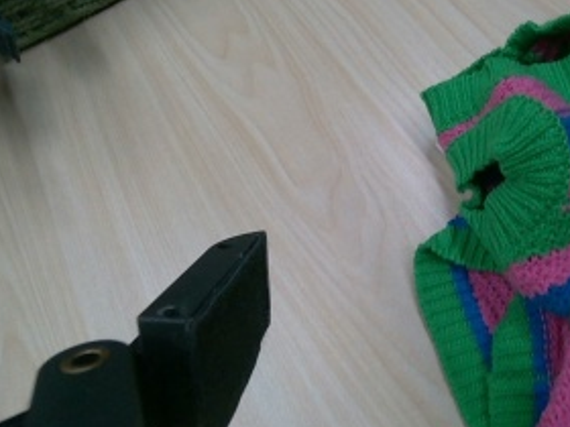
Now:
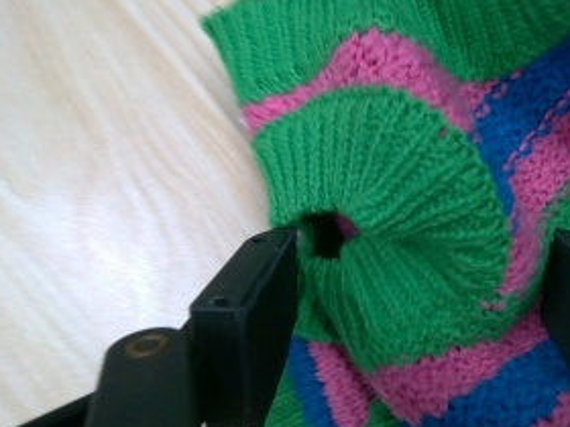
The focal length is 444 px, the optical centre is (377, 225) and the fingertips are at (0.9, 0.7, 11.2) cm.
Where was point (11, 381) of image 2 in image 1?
[292, 292]
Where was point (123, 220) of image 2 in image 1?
[356, 203]
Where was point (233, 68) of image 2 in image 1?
[437, 114]
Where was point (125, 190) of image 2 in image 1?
[358, 186]
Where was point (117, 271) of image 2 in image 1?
[352, 229]
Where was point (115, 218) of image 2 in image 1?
[352, 202]
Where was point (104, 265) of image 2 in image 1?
[344, 225]
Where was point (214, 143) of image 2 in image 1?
[414, 164]
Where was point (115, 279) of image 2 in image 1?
[350, 233]
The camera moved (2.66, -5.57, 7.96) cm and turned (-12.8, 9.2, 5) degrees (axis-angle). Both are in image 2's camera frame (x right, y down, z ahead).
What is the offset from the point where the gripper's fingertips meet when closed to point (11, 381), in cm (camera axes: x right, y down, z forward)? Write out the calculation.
In image 1: (292, 292)
Lens distortion: small
Corrected for the turn = (292, 292) rotated by (12.8, -9.2, -5) degrees = (218, 204)
Shift in x = 218 - 11 = 207 px
Pixels from centre = 218 - 377 = -159 px
Depth = (focal length · move right - pixels from centre · move ahead) / shift = (444 · 2.66 - (-159) · 7.96) / 207 = (1181.04 - (-1265.64)) / 207 = 2446.68 / 207 = 11.8 cm
Right of the camera ≈ -9.9 cm
Down from the camera ≈ 4.2 cm
Offset = (right, down, depth) - fingertips = (-9.9, 4.2, 11.8) - (0.9, 0.7, 11.2) = (-10.8, 3.5, 0.6) cm
Would the fingertips close on that exact spot? no
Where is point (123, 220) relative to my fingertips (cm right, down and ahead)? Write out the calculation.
In image 1: (356, 203)
Lens distortion: small
Corrected for the turn = (356, 203) rotated by (12.8, -9.2, -5) degrees = (275, 104)
Shift in x = 275 - 123 = 152 px
Pixels from centre = 275 - 377 = -102 px
Depth = (focal length · move right - pixels from centre · move ahead) / shift = (444 · 2.66 - (-102) · 7.96) / 152 = (1181.04 - (-811.92)) / 152 = 1992.96 / 152 = 13.1 cm
Right of the camera = (x - centre x) · depth / focal length = (123 - 377) · 13.1 / 444 = -7.5 cm
Down from the camera = (y - centre y) · depth / focal length = (220 - 225) · 13.1 / 444 = -0.1 cm
Offset = (right, down, depth) - fingertips = (-7.5, -0.1, 13.1) - (0.9, 0.7, 11.2) = (-8.4, -0.8, 1.9) cm
Would the fingertips close on that exact spot? no
